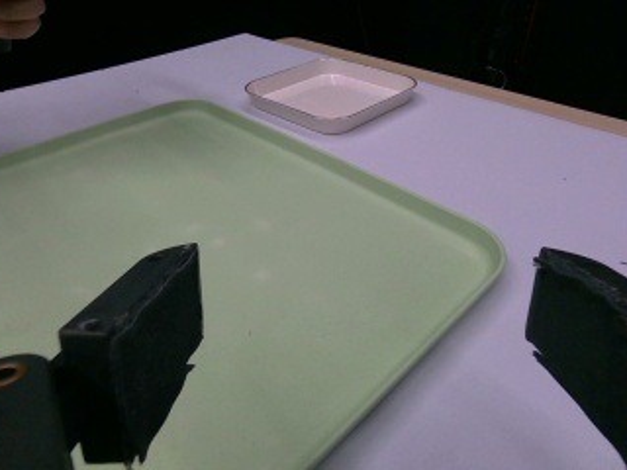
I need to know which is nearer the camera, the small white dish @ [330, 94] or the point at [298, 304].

the point at [298, 304]

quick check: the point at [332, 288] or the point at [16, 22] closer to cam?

the point at [332, 288]

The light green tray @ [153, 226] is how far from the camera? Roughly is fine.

about 300 millimetres

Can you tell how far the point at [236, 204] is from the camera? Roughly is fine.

about 317 millimetres

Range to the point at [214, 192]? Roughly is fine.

about 329 millimetres

